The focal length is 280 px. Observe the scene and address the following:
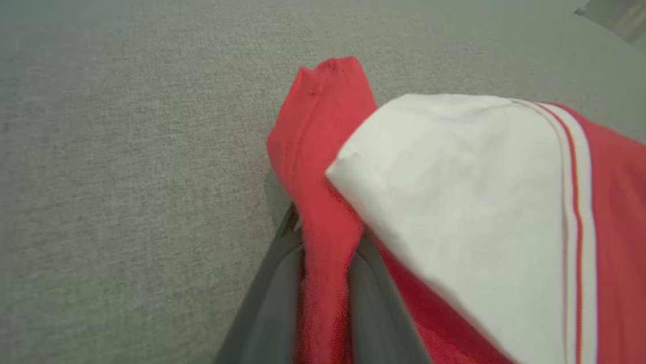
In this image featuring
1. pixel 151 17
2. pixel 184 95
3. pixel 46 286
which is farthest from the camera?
pixel 151 17

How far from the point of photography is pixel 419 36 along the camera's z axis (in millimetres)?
229

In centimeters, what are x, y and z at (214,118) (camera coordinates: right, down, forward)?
(-5.3, -3.1, 13.5)

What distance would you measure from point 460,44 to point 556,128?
13.3 centimetres

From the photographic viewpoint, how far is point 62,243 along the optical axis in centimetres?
9.2

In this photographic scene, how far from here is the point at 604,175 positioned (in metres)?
0.134

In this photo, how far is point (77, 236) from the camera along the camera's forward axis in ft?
0.311

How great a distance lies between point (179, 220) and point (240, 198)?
2.4 centimetres

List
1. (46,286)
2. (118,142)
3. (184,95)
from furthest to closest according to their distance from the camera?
(184,95), (118,142), (46,286)

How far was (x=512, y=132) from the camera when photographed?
0.130 meters

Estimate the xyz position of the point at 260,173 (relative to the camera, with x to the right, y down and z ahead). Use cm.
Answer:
(-2.8, -0.4, 12.4)

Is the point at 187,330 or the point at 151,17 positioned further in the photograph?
the point at 151,17

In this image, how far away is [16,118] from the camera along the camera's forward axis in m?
0.114

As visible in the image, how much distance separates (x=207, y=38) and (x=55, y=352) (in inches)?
6.69

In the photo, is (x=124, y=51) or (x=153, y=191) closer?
(x=153, y=191)

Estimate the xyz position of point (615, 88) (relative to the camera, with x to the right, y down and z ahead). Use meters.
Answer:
(0.289, -0.092, 0.268)

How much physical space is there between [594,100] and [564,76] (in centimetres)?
3.2

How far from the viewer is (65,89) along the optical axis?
12.7cm

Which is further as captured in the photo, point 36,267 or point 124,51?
point 124,51

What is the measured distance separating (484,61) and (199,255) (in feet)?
0.818

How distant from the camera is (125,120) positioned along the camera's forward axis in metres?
0.124

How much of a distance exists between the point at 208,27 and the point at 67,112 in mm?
100

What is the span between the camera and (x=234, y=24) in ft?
0.611
